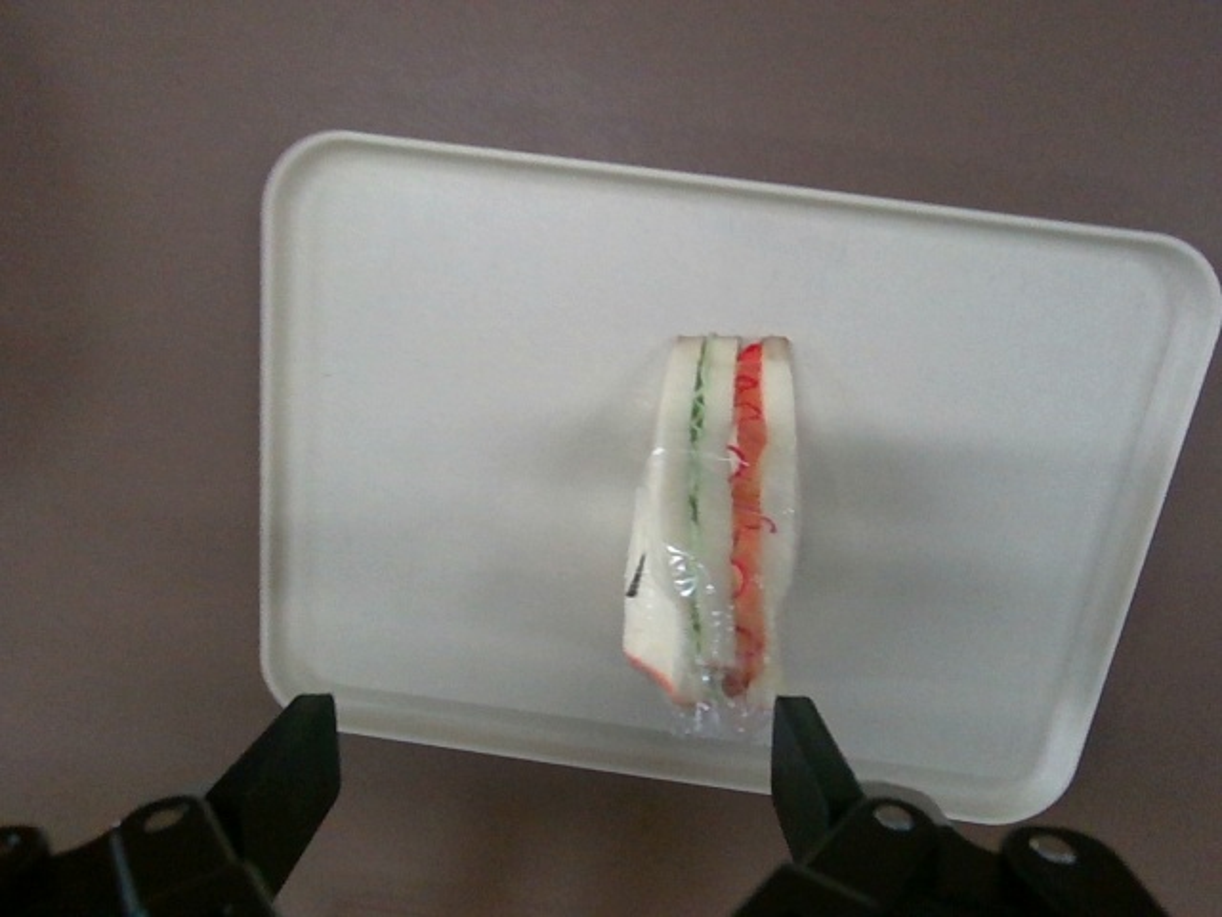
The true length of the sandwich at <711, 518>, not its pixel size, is 14.0 cm.
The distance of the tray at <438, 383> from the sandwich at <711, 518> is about 13.2 cm.
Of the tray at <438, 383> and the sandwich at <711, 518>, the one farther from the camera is the tray.
